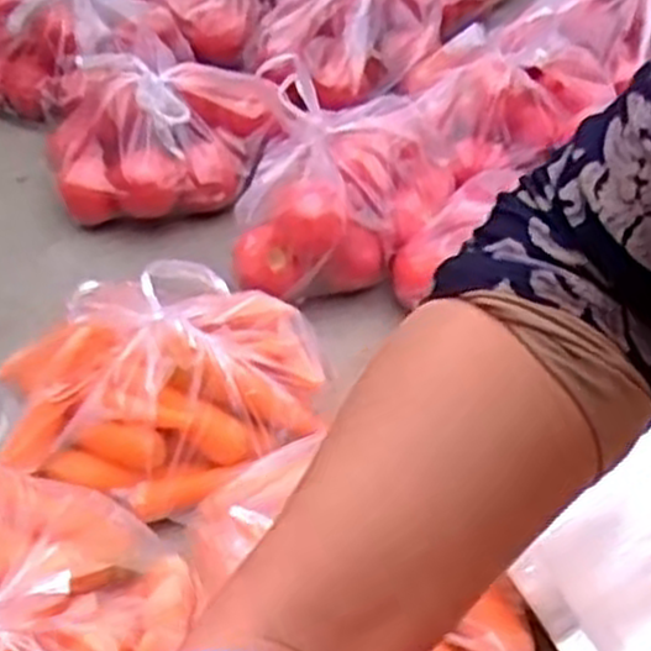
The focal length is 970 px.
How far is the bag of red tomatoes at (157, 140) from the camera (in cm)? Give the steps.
Endpoints: (52, 131), (286, 131)
Physical span ≈ 25.0 cm
Span in pixels = 286 - 52 = 234 px
Distance from the camera = focal length · physical span / span in pixels = 970 · 25.0 / 234 = 103.6 cm
